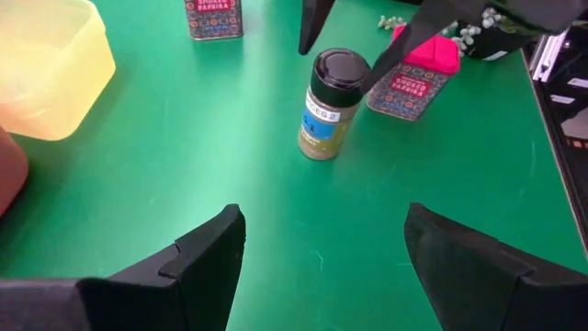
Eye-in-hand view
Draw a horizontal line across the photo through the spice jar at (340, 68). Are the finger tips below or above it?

below

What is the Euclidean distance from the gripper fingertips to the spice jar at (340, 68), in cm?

14.2

